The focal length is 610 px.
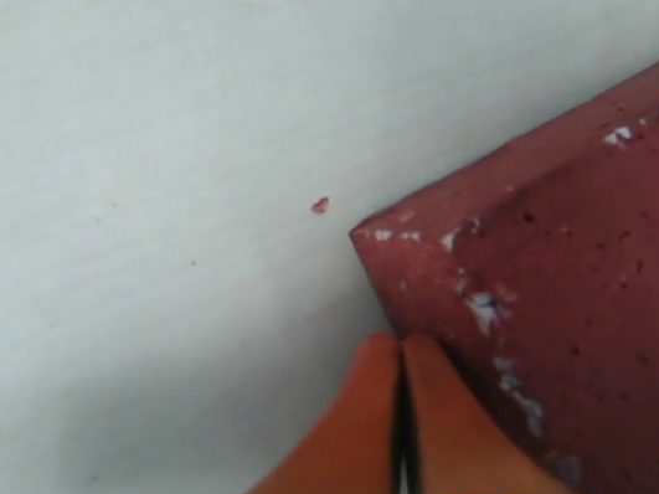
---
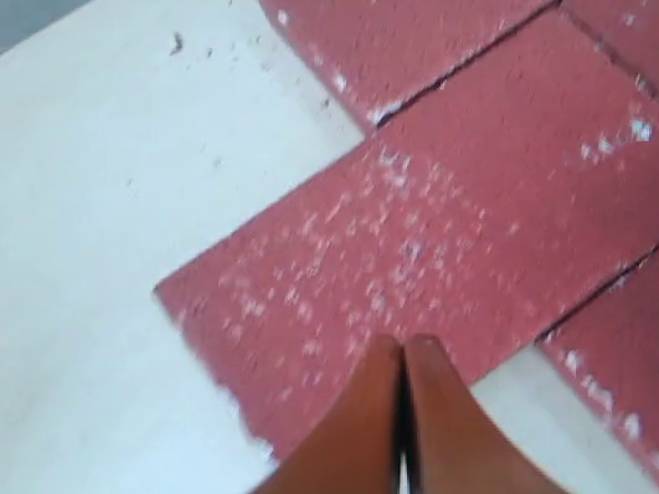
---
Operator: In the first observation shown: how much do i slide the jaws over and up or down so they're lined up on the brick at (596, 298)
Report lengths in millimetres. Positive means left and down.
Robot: [-33, -23]
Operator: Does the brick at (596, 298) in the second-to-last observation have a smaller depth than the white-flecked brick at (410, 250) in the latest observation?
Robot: Yes.
